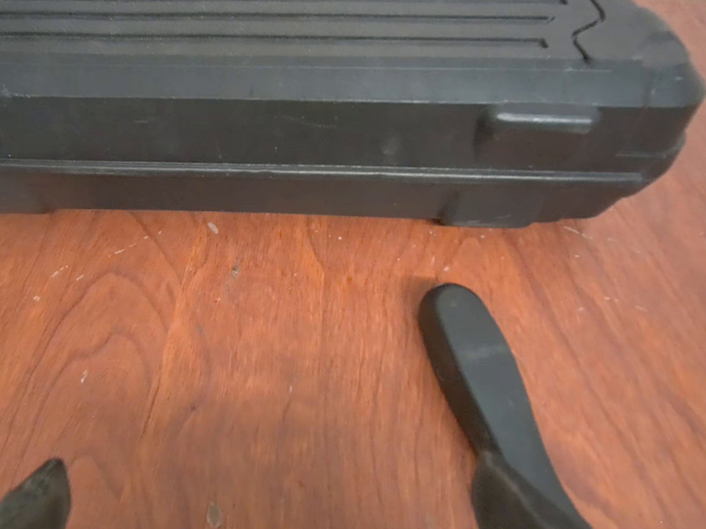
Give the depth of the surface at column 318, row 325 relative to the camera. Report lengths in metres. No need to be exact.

0.18 m or so.

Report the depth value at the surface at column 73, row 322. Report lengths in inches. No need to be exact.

Looks like 6 in.

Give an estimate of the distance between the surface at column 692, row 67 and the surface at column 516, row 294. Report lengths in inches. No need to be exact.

roughly 4 in

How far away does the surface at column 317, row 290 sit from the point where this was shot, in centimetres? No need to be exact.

19 cm from the camera.

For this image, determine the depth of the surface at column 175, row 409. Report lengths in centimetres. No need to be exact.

Its depth is about 15 cm.

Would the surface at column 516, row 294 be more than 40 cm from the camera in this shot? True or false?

False

